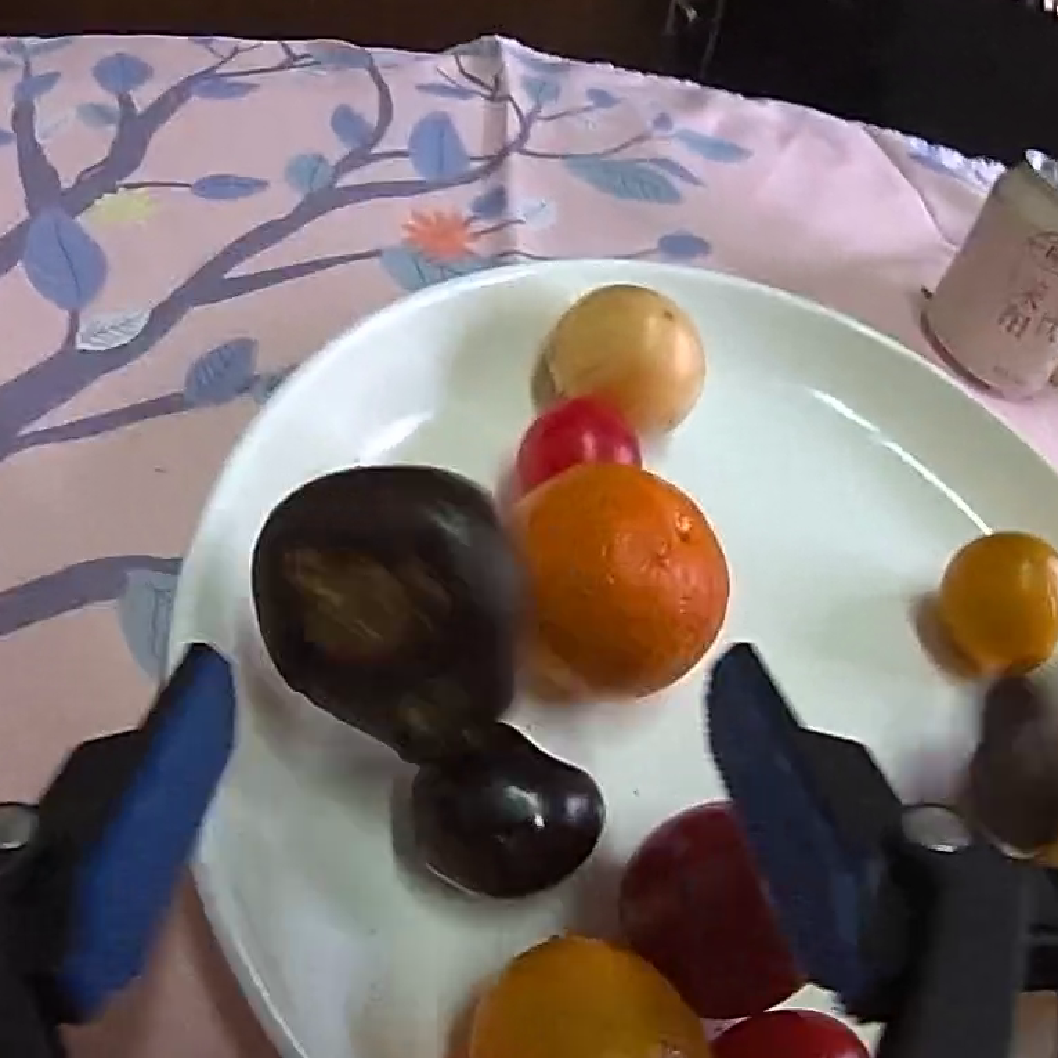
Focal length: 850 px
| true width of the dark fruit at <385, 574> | 0.040 m |
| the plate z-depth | 0.236 m |
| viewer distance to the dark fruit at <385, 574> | 0.118 m |
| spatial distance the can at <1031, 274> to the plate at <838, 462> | 0.135 m |
